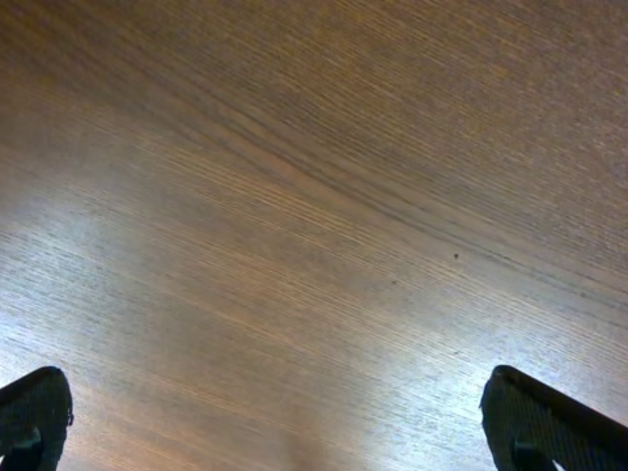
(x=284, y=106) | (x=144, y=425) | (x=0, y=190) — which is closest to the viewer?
(x=284, y=106)

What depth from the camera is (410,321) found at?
10.75 inches

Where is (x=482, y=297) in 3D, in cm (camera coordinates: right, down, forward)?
(10.1, 3.8, 26.6)

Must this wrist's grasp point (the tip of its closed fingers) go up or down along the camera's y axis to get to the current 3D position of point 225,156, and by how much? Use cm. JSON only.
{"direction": "up", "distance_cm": 7.8}

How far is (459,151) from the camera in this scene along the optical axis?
232 millimetres

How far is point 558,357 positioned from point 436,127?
0.171 m

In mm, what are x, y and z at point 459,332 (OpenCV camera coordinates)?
(92, 62, 275)

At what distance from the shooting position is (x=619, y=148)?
9.07 inches

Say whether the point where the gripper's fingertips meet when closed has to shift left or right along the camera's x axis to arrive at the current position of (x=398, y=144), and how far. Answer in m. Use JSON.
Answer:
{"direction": "right", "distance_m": 0.053}

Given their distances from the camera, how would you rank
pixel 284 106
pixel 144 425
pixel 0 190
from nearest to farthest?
pixel 284 106 → pixel 0 190 → pixel 144 425

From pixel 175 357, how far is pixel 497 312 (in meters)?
0.213

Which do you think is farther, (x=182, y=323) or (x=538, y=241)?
(x=182, y=323)

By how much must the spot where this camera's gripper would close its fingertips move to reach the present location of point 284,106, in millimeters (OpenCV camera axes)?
(-8, -102, 130)

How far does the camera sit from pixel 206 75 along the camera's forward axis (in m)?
0.220

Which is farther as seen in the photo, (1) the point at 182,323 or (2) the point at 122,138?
(1) the point at 182,323

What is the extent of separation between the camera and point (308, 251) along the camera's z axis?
256mm

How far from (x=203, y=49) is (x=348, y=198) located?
11.1cm

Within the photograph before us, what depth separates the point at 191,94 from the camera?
0.223 metres

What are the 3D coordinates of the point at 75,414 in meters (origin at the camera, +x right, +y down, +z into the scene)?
(-0.186, 0.139, 0.314)

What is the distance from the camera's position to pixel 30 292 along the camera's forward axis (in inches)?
10.74

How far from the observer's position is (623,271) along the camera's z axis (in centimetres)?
25.7

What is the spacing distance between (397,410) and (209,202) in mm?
193

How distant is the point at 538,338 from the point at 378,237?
0.403ft

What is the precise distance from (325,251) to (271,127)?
0.259 feet

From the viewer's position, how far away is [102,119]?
9.01 inches

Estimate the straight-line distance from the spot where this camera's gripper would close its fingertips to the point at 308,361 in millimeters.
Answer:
200
